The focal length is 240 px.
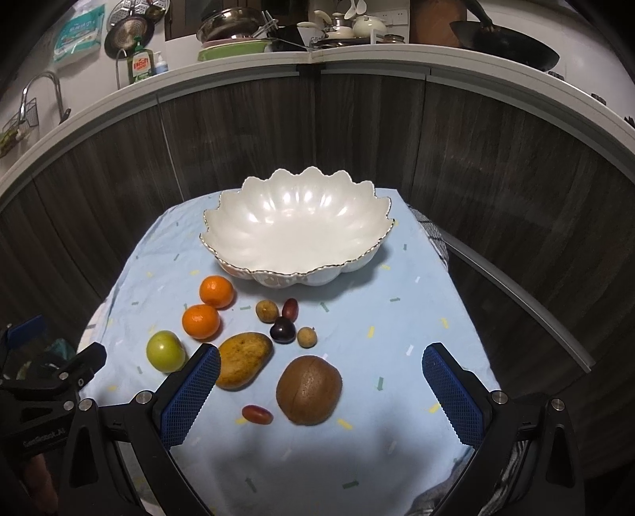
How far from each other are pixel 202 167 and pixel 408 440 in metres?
0.699

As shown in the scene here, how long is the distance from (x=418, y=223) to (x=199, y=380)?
412mm

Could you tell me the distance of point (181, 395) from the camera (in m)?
0.068

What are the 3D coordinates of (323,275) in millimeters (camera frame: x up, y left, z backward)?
(-3, -3, -263)

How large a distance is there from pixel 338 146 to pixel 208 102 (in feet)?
1.252

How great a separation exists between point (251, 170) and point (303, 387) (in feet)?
2.085

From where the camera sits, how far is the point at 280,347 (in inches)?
10.24

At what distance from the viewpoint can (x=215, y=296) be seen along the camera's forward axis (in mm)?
279

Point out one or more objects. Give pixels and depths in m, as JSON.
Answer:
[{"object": "blue cloth", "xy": [417, 317], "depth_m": 0.278}, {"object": "white bowl", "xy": [298, 234], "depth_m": 0.395}]

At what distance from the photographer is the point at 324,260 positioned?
34.7 cm

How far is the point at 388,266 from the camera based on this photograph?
343 millimetres

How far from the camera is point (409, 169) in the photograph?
48.1 cm

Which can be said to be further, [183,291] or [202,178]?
[202,178]

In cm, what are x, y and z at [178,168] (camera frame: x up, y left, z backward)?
(27.1, 36.8, -51.2)

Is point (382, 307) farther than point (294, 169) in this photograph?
No

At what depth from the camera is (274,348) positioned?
0.259 m

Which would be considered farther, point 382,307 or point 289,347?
point 382,307

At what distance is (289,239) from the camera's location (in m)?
0.385
